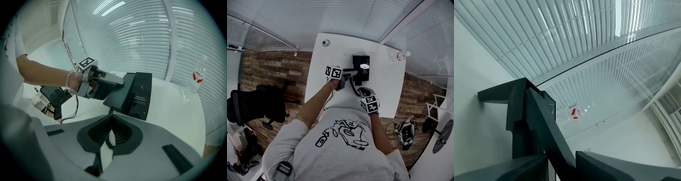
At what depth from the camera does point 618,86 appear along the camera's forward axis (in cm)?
71.6

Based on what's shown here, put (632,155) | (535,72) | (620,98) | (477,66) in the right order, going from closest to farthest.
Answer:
1. (477,66)
2. (535,72)
3. (620,98)
4. (632,155)

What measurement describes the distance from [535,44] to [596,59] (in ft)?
0.752

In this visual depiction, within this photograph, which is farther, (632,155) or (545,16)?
(632,155)

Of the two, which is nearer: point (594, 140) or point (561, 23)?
point (561, 23)

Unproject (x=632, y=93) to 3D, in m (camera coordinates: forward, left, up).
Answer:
(0.950, -0.669, -0.019)

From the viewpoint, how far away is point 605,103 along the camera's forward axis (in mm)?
851

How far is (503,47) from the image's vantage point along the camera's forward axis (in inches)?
10.07

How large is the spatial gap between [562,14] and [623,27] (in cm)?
27.1

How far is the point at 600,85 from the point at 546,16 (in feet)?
1.599

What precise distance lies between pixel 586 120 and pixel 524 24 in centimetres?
93.2

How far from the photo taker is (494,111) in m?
0.157

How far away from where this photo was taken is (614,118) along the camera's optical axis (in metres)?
1.449

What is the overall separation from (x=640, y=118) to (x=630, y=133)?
0.454 m

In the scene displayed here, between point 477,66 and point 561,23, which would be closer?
point 477,66

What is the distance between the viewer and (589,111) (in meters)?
0.840

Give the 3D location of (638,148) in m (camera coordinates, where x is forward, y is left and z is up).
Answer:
(1.801, -1.645, -1.245)

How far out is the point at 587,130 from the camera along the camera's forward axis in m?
1.305

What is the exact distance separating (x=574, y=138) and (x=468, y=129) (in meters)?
1.504

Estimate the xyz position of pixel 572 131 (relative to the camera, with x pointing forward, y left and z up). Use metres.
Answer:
(1.110, -0.059, -0.481)

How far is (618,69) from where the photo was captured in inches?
22.09

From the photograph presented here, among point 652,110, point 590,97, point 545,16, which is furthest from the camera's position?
point 652,110

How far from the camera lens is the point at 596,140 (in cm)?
197.5
